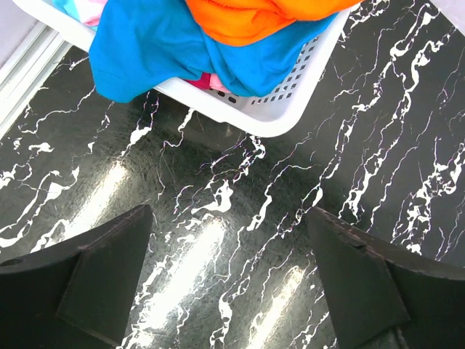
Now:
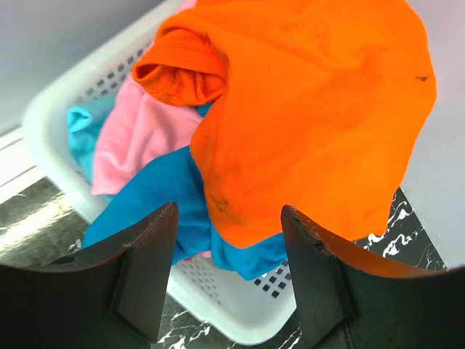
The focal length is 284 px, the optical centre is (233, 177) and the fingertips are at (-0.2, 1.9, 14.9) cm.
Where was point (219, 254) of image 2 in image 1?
[222, 69]
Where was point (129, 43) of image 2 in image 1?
out of view
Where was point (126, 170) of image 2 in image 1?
out of view
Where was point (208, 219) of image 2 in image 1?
[197, 30]
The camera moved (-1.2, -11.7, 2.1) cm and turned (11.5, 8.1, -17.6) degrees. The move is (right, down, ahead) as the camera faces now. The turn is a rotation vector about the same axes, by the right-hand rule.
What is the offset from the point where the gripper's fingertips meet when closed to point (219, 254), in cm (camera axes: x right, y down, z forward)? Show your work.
Same point in image 1: (222, 69)
Lens distortion: small
With the camera's turn undone = (222, 69) rotated by (-11.5, -8.1, 17.6) degrees = (207, 125)
Disparity in y = 125 - 254 = -129 px
Pixels from centre = 125 - 177 = -52 px
Depth = (focal length * move down - pixels from centre * move ahead) / disparity = (284 * (-11.7) - (-52) * 2.1) / (-129) = (-3322.8 - (-109.2)) / (-129) = -3213.6 / (-129) = 24.9 cm
Right of the camera = (x - centre x) * depth / focal length = (219 - 233) * 24.9 / 284 = -1.2 cm
Down from the camera = (y - centre y) * depth / focal length = (254 - 177) * 24.9 / 284 = 6.8 cm
From the fingertips = (right, down, depth) - fingertips = (-1.2, 6.8, 24.9) - (-0.2, 1.9, 14.9) = (-1.0, 4.9, 10.0) cm
Would closing now pinch that exact spot? no
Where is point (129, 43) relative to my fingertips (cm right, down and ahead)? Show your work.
Same point in image 1: out of view, so can't triangulate
Estimated depth ~ 21.5 cm
Right of the camera = (x - centre x) * depth / focal length = (129 - 233) * 21.5 / 284 = -7.9 cm
Down from the camera = (y - centre y) * depth / focal length = (43 - 177) * 21.5 / 284 = -10.1 cm
From the fingertips = (right, down, depth) - fingertips = (-7.9, -10.1, 21.5) - (-0.2, 1.9, 14.9) = (-7.7, -12.0, 6.6) cm
Would closing now pinch that exact spot? no
